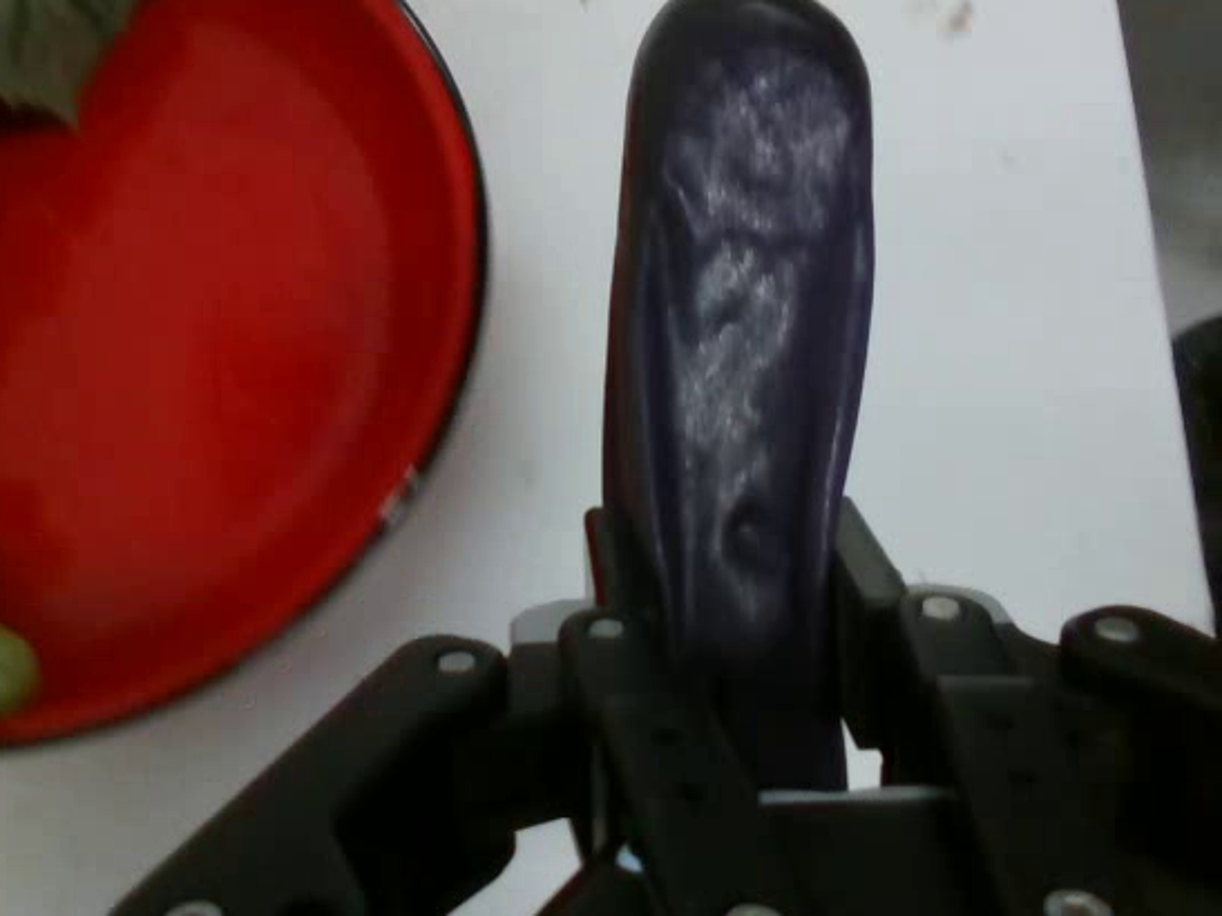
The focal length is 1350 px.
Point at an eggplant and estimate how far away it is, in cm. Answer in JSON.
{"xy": [742, 316], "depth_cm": 17.0}
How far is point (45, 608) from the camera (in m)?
0.342
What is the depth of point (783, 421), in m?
0.170
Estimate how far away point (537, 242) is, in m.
0.368
